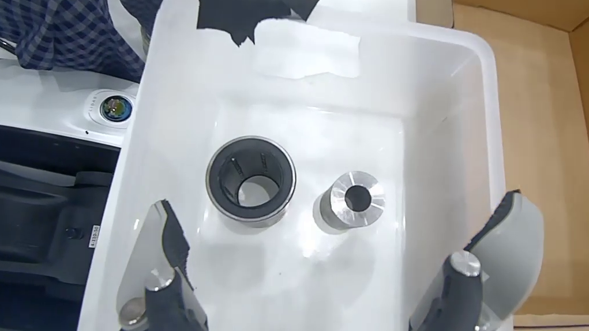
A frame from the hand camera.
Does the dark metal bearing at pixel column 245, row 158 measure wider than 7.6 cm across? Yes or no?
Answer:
no
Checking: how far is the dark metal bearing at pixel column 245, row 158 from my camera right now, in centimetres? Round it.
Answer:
18 cm
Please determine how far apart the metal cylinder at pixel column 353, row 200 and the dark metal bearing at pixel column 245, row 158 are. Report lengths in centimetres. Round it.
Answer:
8 cm
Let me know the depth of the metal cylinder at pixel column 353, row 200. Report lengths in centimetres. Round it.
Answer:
19 cm
